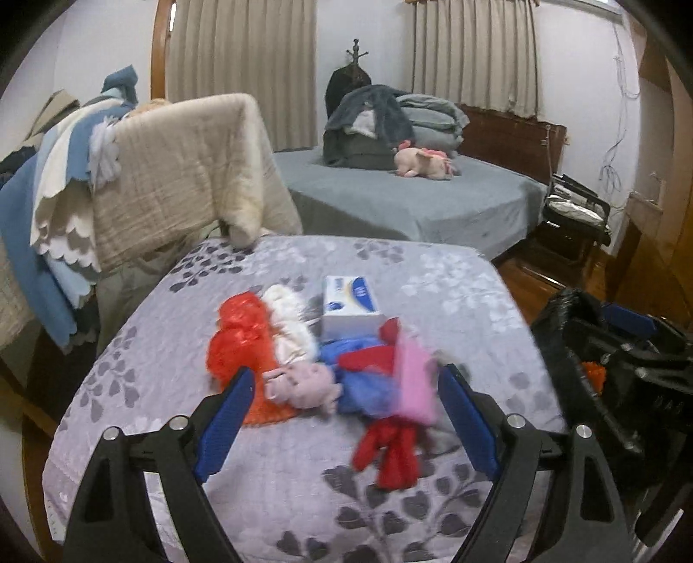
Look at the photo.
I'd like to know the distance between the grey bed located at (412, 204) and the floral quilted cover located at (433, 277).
0.468 metres

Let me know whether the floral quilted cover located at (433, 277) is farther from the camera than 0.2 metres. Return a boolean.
true

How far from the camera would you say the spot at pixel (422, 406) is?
0.181 metres

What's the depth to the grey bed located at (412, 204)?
0.775 metres

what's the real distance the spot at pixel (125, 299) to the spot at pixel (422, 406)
1.589 metres

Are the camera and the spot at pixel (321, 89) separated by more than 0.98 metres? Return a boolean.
true

